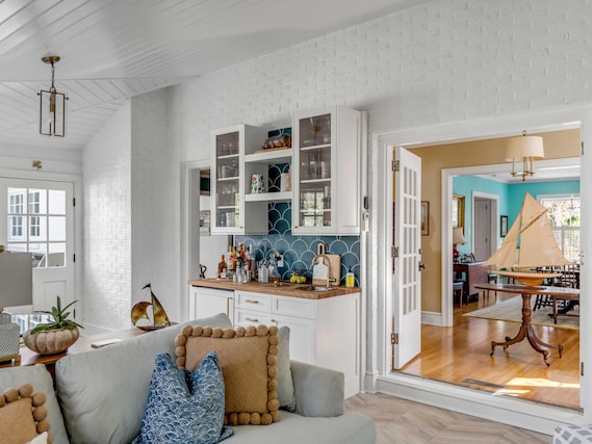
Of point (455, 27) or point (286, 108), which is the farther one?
point (286, 108)

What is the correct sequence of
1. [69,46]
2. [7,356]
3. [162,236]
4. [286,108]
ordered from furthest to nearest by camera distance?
[162,236] > [286,108] > [69,46] > [7,356]

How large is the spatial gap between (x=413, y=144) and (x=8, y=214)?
16.1 ft

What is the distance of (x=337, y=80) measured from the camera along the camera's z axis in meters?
4.25

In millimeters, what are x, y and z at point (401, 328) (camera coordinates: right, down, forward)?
(927, 938, 4250)

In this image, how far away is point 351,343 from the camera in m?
3.97

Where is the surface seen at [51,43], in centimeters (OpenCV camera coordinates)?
(-169, -124, 325)

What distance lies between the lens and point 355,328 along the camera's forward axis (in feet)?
13.2

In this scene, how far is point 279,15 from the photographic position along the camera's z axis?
356 centimetres

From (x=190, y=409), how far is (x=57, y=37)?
8.62ft

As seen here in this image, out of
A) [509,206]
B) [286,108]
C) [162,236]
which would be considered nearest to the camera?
[286,108]

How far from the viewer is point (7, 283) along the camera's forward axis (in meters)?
2.10

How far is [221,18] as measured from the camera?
334 cm

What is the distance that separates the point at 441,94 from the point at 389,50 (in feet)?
2.01

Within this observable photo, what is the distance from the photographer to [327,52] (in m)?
4.31

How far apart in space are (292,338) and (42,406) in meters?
2.32

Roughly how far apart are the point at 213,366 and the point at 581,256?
2489 millimetres

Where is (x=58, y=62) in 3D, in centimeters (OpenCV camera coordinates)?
(-188, -126, 373)

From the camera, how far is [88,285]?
6298 millimetres

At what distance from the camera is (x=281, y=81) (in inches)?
184

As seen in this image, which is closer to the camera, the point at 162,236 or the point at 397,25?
the point at 397,25

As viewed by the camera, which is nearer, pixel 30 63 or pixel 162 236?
pixel 30 63

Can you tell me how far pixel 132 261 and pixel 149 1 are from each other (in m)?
3.41
